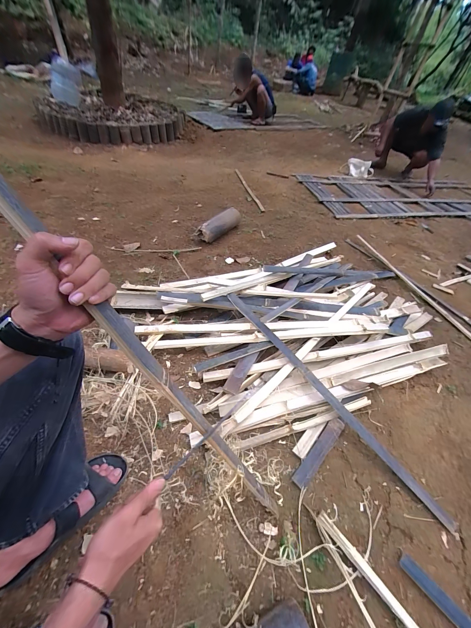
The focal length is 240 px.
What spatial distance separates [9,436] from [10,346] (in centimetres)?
17.7

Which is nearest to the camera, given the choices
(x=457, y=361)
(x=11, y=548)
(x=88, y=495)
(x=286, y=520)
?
(x=11, y=548)

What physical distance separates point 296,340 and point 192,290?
1.531 ft

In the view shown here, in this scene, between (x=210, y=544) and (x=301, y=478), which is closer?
(x=210, y=544)

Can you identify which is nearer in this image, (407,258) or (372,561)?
(372,561)

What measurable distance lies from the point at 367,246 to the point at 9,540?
1.854m

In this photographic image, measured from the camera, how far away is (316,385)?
75.4 cm

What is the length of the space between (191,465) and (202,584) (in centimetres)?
21.6

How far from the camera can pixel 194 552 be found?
52.4cm

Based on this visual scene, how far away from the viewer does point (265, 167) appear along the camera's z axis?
98.36 inches

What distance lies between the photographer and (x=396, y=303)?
1135 mm

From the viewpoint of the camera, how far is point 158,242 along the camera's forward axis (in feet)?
4.445

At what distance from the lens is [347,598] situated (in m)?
0.504

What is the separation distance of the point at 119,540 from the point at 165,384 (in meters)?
0.183

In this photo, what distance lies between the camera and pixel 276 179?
87.56 inches

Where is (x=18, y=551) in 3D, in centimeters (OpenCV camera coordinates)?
(-37.1, 40.6, 41.5)

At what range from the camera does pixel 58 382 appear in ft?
1.227

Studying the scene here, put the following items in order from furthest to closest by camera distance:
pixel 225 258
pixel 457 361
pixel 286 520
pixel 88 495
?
pixel 225 258, pixel 457 361, pixel 286 520, pixel 88 495

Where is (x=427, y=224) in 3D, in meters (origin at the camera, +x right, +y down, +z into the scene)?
(1.554, -0.725, 1.967)

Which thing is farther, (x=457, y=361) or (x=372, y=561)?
(x=457, y=361)

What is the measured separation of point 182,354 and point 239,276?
50.5 cm

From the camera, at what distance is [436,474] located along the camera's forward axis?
26.88 inches

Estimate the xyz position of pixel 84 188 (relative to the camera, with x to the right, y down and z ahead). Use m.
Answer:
(-1.002, -0.829, 1.605)
